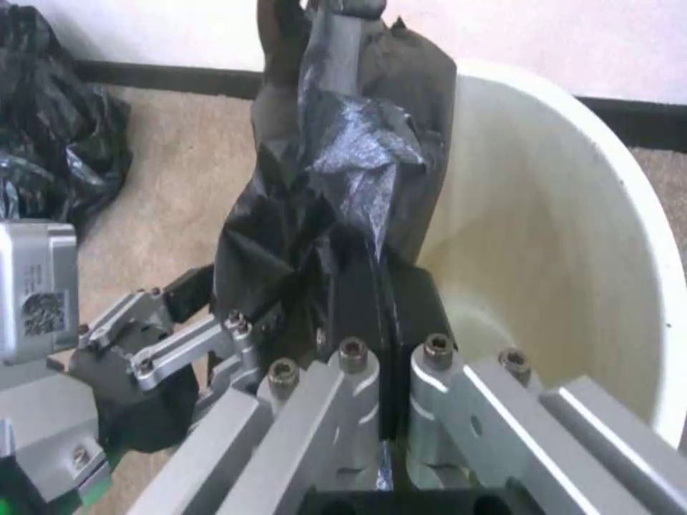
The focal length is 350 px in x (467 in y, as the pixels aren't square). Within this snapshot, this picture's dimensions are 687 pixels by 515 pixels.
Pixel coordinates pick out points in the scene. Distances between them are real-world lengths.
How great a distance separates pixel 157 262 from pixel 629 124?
29.75 inches

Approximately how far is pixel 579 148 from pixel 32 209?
35.00 inches

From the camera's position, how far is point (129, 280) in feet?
2.12

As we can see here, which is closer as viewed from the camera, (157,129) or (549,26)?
(549,26)

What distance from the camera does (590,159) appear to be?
199 millimetres

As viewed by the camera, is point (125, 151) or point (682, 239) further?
point (125, 151)

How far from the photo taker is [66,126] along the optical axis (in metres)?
0.63

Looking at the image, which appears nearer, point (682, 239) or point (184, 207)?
point (682, 239)

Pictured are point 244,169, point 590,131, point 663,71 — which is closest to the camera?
point 590,131

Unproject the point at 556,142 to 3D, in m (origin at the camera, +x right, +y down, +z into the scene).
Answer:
(0.132, -0.053, 0.214)

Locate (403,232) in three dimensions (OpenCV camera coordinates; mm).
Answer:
(23, -7, 135)

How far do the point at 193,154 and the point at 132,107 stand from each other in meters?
0.25

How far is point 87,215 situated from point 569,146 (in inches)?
33.30

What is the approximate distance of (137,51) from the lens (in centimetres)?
74.8

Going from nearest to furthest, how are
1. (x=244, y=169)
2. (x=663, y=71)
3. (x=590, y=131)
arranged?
(x=590, y=131) → (x=663, y=71) → (x=244, y=169)

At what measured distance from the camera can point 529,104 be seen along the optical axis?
0.709ft

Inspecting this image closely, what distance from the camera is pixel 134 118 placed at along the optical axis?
2.642 feet

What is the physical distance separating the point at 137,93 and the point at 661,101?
38.93 inches

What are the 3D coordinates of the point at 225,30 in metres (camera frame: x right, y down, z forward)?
(-0.209, -0.299, 0.608)

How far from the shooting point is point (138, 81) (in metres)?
0.82

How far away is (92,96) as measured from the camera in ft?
2.25

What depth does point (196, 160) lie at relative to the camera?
702mm

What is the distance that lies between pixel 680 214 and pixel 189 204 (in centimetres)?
74.7
